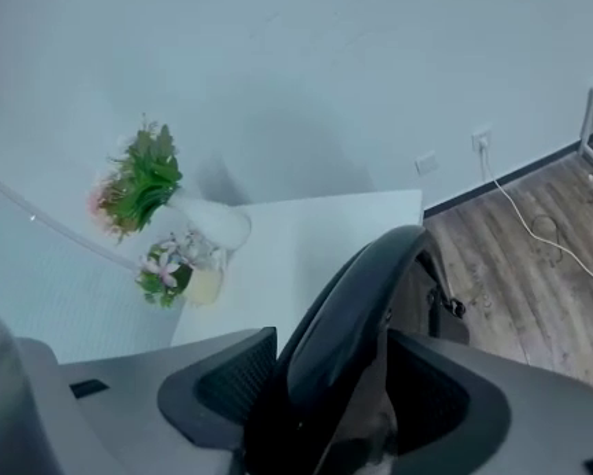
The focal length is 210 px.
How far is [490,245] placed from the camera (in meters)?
0.711

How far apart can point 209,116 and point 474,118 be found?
945 mm

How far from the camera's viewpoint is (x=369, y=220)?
321 mm

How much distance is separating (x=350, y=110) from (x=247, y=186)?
0.501 meters

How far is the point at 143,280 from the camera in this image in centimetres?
45.2

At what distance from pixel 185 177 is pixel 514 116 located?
1.370 m

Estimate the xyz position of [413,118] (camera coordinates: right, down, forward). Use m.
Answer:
(0.389, -0.409, 0.570)

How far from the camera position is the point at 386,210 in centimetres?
30.9

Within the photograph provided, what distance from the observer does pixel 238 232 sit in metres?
0.530

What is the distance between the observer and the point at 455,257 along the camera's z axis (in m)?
0.812

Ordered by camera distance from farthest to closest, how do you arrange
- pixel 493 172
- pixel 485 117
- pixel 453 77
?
1. pixel 493 172
2. pixel 485 117
3. pixel 453 77

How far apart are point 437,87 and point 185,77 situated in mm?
782

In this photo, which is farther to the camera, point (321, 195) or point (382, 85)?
point (321, 195)

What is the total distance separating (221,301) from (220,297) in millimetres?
17

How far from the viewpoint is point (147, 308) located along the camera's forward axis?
0.585 metres

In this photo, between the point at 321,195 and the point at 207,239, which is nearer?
the point at 207,239

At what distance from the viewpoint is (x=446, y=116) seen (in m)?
0.539

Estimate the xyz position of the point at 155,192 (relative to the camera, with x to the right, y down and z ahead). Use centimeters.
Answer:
(-29.0, -8.7, 39.1)

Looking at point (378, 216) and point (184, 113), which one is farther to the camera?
point (184, 113)

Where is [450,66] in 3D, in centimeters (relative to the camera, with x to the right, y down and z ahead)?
(45.0, -52.8, 40.4)

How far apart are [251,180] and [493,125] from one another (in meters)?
1.014

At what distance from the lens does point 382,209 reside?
31.5 centimetres

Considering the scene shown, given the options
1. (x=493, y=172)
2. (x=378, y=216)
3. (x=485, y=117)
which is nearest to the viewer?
(x=378, y=216)
